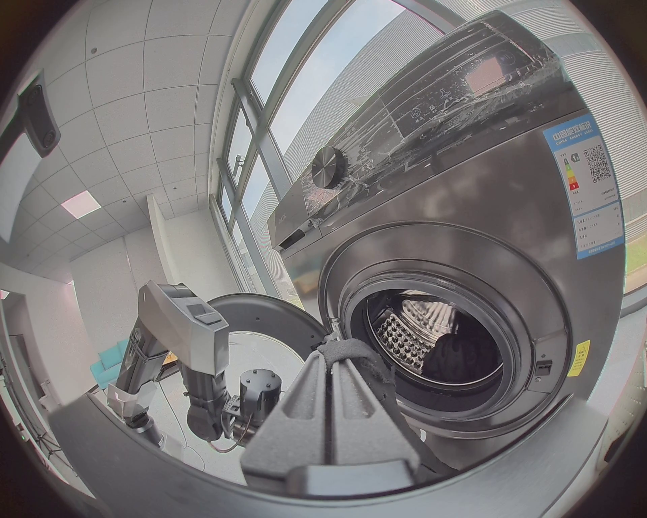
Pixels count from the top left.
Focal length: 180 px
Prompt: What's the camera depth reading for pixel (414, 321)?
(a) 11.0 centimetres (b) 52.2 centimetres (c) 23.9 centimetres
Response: (b) 52.2 centimetres

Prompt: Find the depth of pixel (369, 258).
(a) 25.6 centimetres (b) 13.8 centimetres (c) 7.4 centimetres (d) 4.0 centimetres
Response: (a) 25.6 centimetres

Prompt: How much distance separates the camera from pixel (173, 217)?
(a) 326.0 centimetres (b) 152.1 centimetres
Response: (a) 326.0 centimetres

